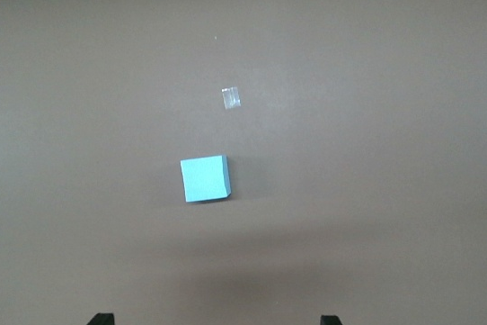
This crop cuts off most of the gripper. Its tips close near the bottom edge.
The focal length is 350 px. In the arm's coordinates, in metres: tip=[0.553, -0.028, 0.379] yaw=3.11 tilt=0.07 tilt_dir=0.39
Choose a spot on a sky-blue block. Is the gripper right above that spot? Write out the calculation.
Sky-blue block: pixel (204, 177)
Where the gripper would land: (251, 200)
Gap right in the image ≈ -0.064 m
Gap up in the image ≈ 0.041 m
Image right, in the arm's axes = (cos(yaw), sin(yaw)) = (cos(3.11), sin(3.11)) = (-1.000, 0.032)
Image up, in the arm's axes = (-sin(yaw), cos(yaw)) = (-0.032, -1.000)
Move = gap right * image right + gap up * image up = -0.064 * (-1.000, 0.032) + 0.041 * (-0.032, -1.000) = (0.063, -0.043) m
Target = tip + move = (0.553, -0.028) + (0.063, -0.043) = (0.616, -0.071) m
Length of the move = sqrt(0.063^2 + (-0.043)^2) = 0.076 m
Lined up (within 0.02 m)? 0.076 >= 0.02, so no
